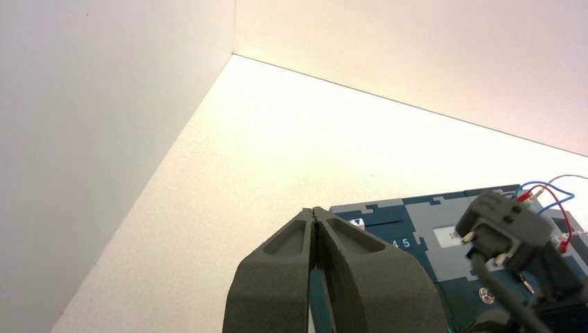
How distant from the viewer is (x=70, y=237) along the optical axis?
0.32 meters

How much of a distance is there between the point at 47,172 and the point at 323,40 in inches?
19.62

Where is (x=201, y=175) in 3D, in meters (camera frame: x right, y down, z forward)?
(-0.144, 0.010, 0.473)

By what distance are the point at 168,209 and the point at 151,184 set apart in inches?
2.05

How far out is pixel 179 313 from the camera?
35.7 cm

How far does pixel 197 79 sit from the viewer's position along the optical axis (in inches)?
20.60

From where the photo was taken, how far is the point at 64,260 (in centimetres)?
32.4

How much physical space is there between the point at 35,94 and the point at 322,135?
41.3 centimetres

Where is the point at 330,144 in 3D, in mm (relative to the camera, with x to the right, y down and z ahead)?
(67, -44, 548)

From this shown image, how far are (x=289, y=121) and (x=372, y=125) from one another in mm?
166

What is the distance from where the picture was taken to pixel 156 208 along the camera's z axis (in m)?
0.43

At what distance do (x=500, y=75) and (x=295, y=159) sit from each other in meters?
0.41

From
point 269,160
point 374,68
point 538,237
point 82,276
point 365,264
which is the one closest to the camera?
point 365,264

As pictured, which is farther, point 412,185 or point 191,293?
point 412,185

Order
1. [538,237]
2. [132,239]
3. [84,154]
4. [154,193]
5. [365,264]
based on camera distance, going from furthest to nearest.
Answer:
[154,193] > [132,239] > [84,154] > [538,237] > [365,264]

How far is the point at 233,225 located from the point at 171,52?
259mm

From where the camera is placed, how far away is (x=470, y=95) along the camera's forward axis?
59.4cm

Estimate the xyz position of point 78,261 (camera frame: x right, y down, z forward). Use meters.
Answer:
(-0.248, 0.106, 0.343)

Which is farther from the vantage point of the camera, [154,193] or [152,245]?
[154,193]

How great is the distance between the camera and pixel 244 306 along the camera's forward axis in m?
0.07

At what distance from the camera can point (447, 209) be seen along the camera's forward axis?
39.8 cm

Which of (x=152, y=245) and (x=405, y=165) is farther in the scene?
(x=405, y=165)

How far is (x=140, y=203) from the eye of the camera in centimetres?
43.1
